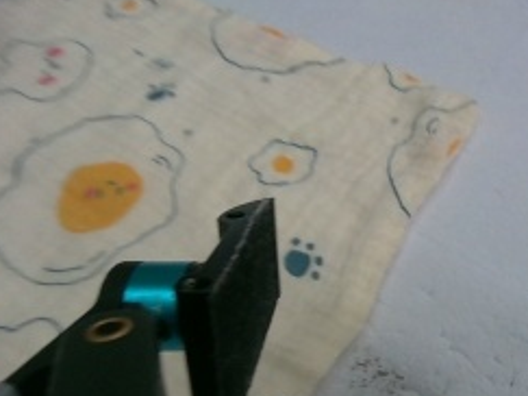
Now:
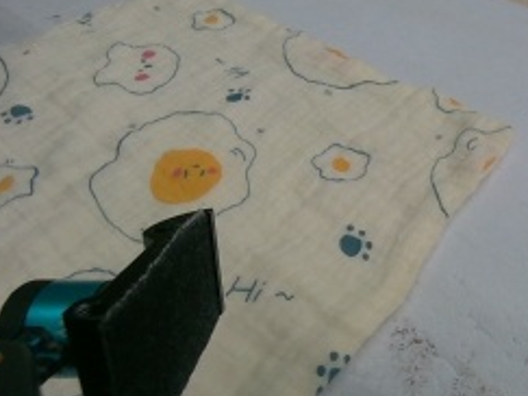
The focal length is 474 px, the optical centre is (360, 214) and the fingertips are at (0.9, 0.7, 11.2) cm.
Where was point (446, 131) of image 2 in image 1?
[403, 113]
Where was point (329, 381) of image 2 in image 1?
out of view
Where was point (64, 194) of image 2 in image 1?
out of view
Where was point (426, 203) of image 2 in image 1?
[384, 202]
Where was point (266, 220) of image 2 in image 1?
[196, 242]
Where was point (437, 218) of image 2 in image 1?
[398, 219]
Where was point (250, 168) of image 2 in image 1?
[177, 179]
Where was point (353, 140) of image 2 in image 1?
[296, 133]
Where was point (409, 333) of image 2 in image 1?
[372, 365]
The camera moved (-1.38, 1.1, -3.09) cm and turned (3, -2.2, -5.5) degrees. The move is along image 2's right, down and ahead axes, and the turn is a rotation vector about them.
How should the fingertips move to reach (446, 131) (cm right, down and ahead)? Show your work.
Same point in image 1: (403, 113)
Lens distortion: small
Without the rotation = (403, 113) rotated by (-3, 2.2, 5.5) degrees = (429, 144)
Disparity in x = 429 − 446 = -17 px
Pixels from centre = 429 − 360 = 69 px
Depth = (focal length × move right − pixels from centre × move ahead) ÷ disparity = (474 × (-1.38) − 69 × (-3.09)) ÷ (-17) = (-654.12 − (-213.21)) ÷ (-17) = -440.91 ÷ (-17) = 25.9 cm
Right of the camera = (x − centre x) × depth ÷ focal length = (446 − 360) × 25.9 ÷ 474 = 4.7 cm
Down from the camera = (y − centre y) × depth ÷ focal length = (131 − 214) × 25.9 ÷ 474 = -4.5 cm
Offset = (right, down, depth) − fingertips = (4.7, -4.5, 25.9) − (0.9, 0.7, 11.2) = (3.8, -5.2, 14.7) cm
Would closing now pinch that exact spot? no
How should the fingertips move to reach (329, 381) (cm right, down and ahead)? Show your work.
Same point in image 1: out of view, so can't triangulate
Depth ≈ 16.2 cm
Right of the camera = (x − centre x) × depth ÷ focal length = (329 − 360) × 16.2 ÷ 474 = -1.1 cm
Down from the camera = (y − centre y) × depth ÷ focal length = (381 − 214) × 16.2 ÷ 474 = 5.7 cm
Offset = (right, down, depth) − fingertips = (-1.1, 5.7, 16.2) − (0.9, 0.7, 11.2) = (-2.0, 5.0, 5.0) cm
Would closing now pinch that exact spot? no
